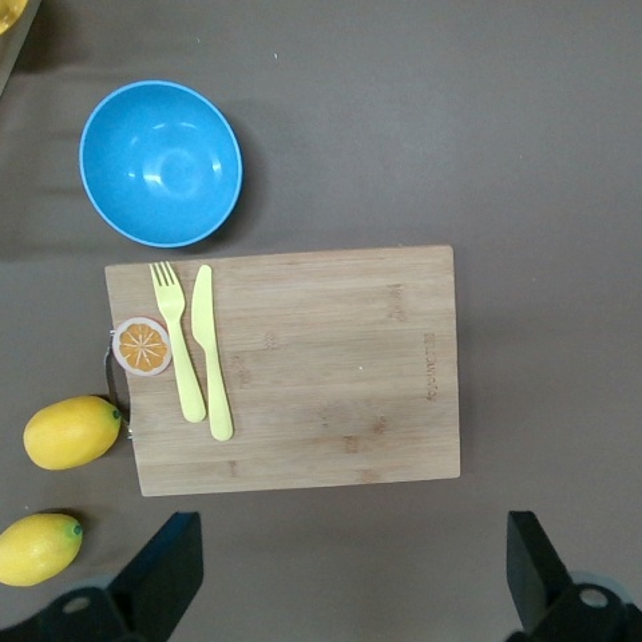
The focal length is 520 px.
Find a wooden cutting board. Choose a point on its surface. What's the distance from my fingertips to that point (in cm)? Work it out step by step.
Where the fingertips would meet: at (355, 522), depth ≈ 16.4 cm
Wooden cutting board: at (331, 368), depth ≈ 51.0 cm
Forward = object depth − fingertip depth = 51.0 − 16.4 = 34.6 cm
Right of the fingertips ≈ -4.6 cm
Down from the fingertips ≈ -2.1 cm
Straight-line distance = √(forward² + right² + down²) = √(34.6² + (-4.6)² + (-2.1)²) = 35.0 cm
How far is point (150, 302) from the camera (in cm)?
48.9
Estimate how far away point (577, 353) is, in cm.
52.6
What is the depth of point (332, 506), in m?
0.547
